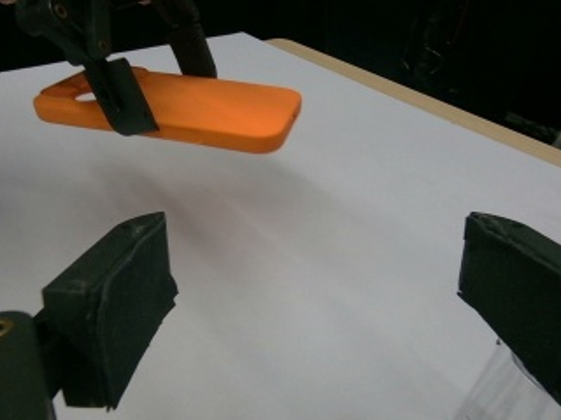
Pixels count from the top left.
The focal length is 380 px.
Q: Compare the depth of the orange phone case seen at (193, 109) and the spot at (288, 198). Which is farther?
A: Between the orange phone case seen at (193, 109) and the spot at (288, 198), the more distant from the lens is the spot at (288, 198).
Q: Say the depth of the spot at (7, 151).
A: Measured from the camera, the spot at (7, 151) is 33.8cm away.
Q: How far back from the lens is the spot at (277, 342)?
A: The spot at (277, 342) has a depth from the camera of 21.4cm.
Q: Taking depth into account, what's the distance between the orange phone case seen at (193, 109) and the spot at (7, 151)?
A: The distance of the orange phone case seen at (193, 109) from the spot at (7, 151) is about 22.9cm.
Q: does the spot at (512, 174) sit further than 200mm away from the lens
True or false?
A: True
